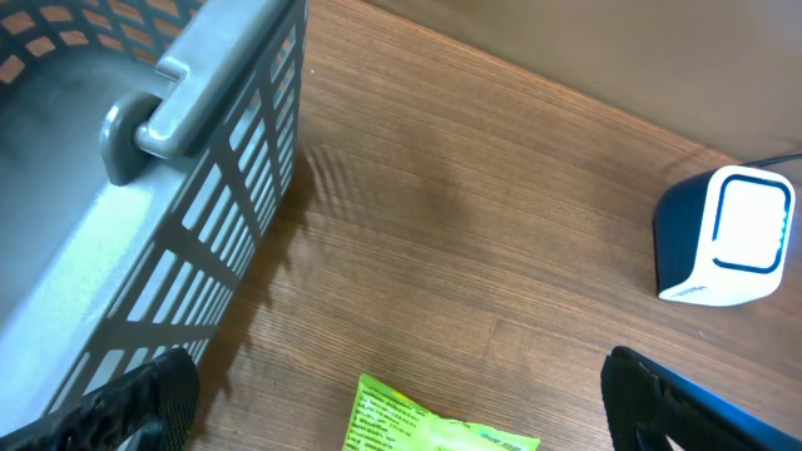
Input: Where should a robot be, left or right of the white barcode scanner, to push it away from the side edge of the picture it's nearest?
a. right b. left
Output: a
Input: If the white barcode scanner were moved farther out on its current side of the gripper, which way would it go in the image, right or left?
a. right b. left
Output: a
